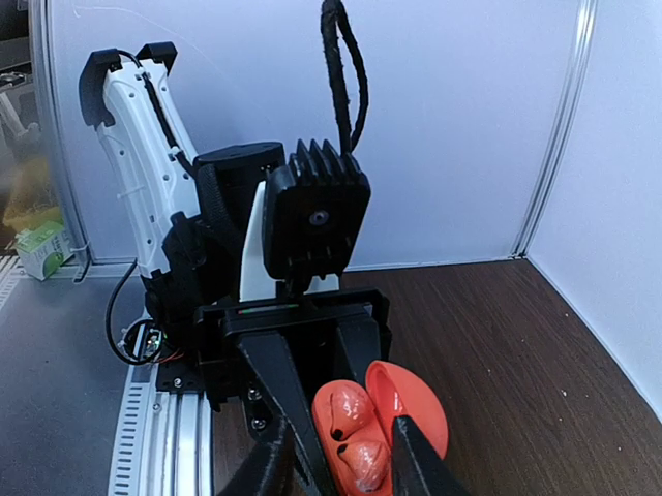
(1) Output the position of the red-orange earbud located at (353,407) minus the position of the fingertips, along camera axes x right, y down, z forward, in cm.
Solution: (0.4, -0.1, 1.7)
